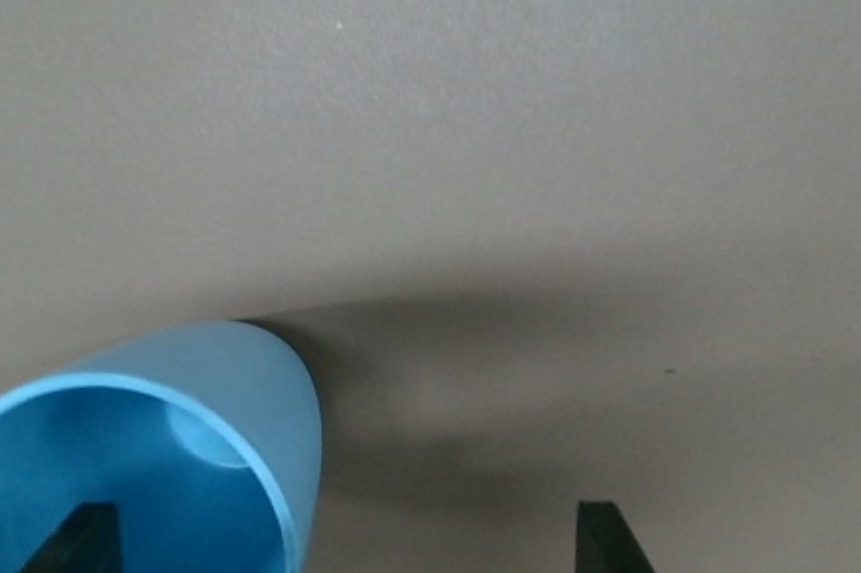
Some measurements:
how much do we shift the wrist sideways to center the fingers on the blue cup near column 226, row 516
3.9 centimetres left
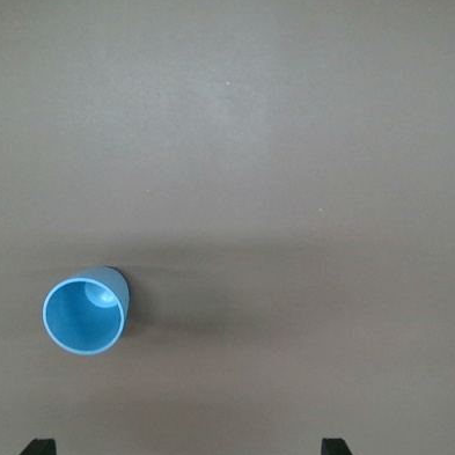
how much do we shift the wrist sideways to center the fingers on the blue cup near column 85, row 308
14.8 centimetres left
